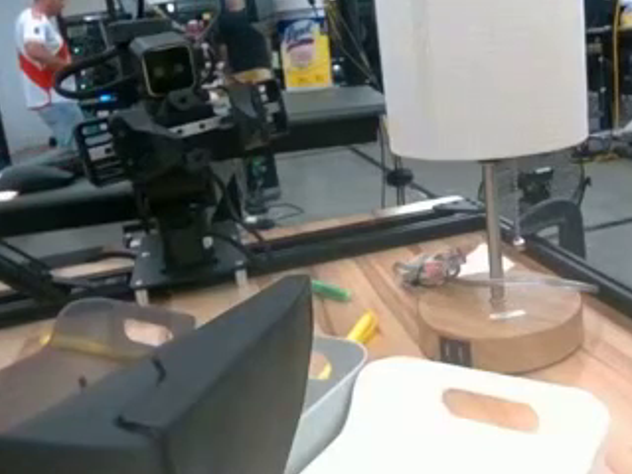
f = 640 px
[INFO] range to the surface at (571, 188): 304 cm
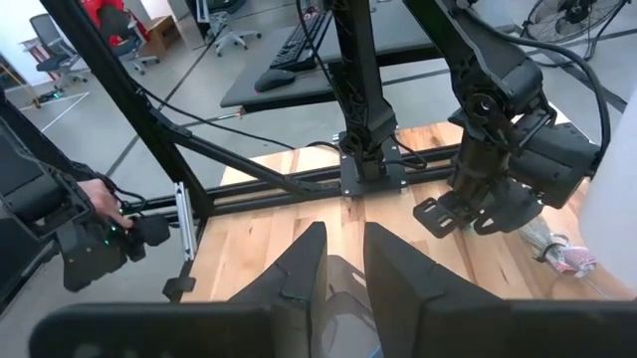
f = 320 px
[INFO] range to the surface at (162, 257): 183 cm
